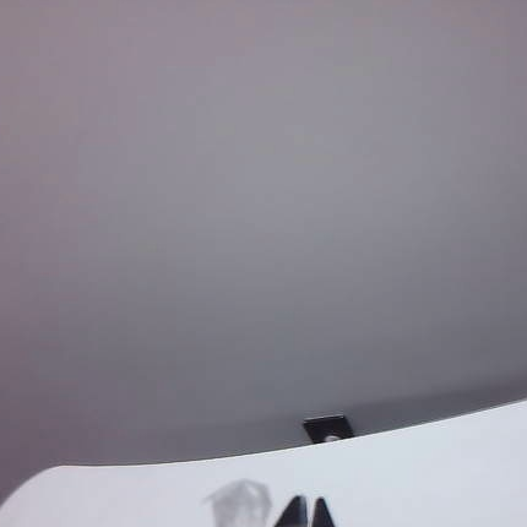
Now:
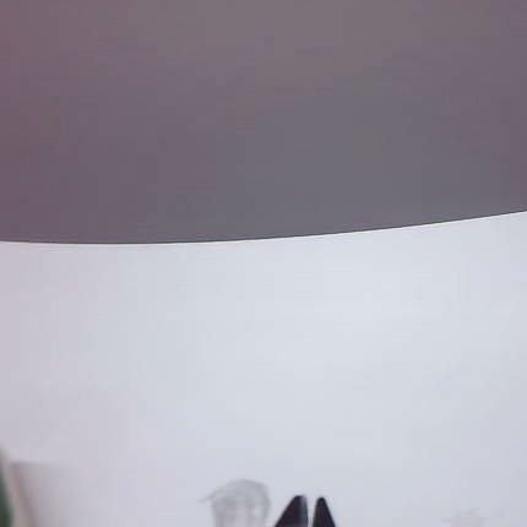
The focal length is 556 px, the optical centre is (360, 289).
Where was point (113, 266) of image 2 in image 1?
[206, 481]
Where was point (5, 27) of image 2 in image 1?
[101, 266]
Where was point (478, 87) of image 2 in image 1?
[508, 257]
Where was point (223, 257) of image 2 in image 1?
[300, 463]
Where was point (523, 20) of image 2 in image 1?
out of view
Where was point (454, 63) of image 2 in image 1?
[481, 241]
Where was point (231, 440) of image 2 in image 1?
out of view
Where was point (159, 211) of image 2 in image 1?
[237, 395]
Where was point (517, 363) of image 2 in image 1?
out of view
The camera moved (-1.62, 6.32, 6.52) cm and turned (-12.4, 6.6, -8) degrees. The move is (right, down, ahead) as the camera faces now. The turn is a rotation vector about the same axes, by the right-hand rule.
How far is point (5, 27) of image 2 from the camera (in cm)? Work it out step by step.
In image 1: (101, 266)
Lens distortion: small
With the camera's turn undone = (101, 266) rotated by (12.4, -6.6, 8) degrees = (20, 92)
Parallax in y = 92 - 27 = 65 px
Pixels from centre = 92 - 289 = -197 px
Depth = (focal length × move down - pixels from centre × move ahead) / parallax = (556 × 6.32 - (-197) × 6.52) / 65 = (3513.92 - (-1284.44)) / 65 = 4798.36 / 65 = 73.8 cm
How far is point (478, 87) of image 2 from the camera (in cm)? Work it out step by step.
In image 1: (508, 257)
Lens distortion: small
With the camera's turn undone = (508, 257) rotated by (12.4, -6.6, 8) degrees = (456, 152)
Parallax in y = 152 - 87 = 65 px
Pixels from centre = 152 - 289 = -137 px
Depth = (focal length × move down - pixels from centre × move ahead) / parallax = (556 × 6.32 - (-137) × 6.52) / 65 = (3513.92 - (-893.24)) / 65 = 4407.16 / 65 = 67.8 cm
